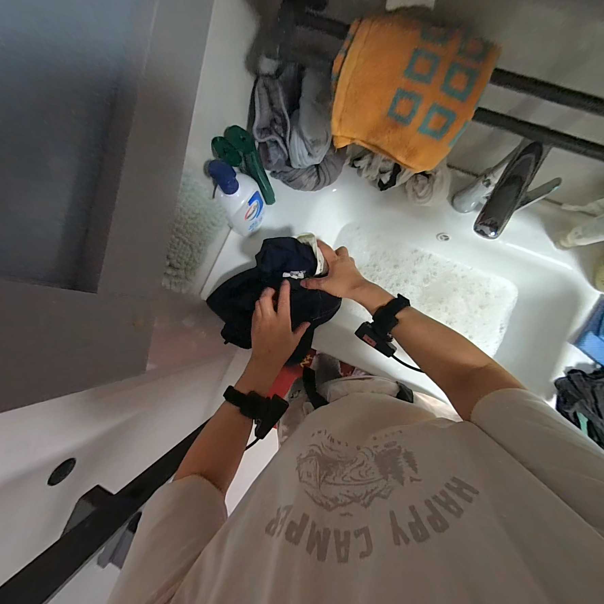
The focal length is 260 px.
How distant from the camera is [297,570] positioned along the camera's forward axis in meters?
0.170

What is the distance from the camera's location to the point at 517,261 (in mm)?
565

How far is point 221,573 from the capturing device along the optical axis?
7.29 inches

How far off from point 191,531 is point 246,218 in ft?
1.502

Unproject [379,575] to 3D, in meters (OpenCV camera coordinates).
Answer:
(0.049, 0.173, 0.162)

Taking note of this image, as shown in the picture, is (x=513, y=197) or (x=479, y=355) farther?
(x=513, y=197)

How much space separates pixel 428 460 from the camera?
228 mm

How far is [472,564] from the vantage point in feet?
0.524

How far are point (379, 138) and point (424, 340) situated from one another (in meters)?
0.286

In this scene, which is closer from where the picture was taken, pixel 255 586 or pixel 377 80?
pixel 255 586

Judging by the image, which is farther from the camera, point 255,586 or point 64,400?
point 64,400

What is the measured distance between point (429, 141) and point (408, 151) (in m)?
0.025

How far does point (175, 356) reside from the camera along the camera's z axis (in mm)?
638

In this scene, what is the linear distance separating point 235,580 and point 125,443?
1.560ft

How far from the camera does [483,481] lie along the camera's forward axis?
7.88 inches

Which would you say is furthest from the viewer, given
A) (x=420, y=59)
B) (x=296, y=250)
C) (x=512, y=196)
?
(x=296, y=250)

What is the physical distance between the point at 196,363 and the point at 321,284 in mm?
447

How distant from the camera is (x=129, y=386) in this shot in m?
0.517

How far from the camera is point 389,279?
0.633 m

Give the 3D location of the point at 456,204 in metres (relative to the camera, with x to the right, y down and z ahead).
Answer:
(0.318, -0.200, 0.528)

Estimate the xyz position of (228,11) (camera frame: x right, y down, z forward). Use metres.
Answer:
(-0.103, -0.411, 0.362)

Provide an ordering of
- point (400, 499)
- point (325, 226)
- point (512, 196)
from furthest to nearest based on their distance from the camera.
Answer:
point (325, 226)
point (512, 196)
point (400, 499)

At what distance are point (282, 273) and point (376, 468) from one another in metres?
0.351
